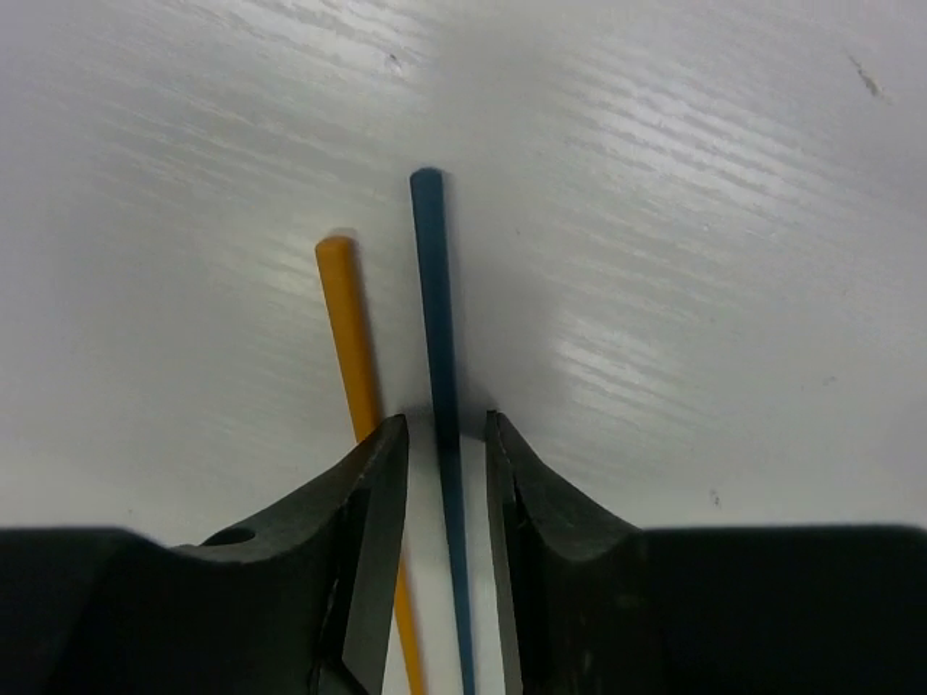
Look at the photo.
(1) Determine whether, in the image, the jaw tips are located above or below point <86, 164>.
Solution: below
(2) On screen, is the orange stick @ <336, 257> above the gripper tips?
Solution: yes
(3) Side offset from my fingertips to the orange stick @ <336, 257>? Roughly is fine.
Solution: 2 cm to the left
